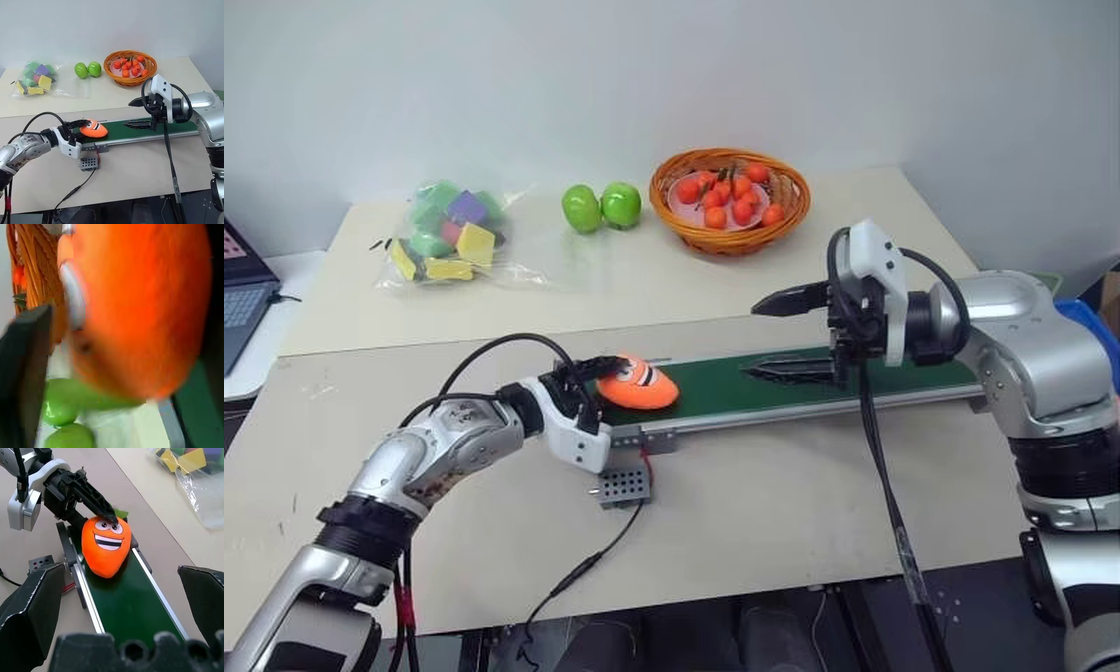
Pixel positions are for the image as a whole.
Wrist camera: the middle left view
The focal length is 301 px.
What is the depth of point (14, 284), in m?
0.596
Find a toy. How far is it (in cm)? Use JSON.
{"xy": [140, 263], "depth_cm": 7.4}
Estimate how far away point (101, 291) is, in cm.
8.3
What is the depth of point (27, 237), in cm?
38.3
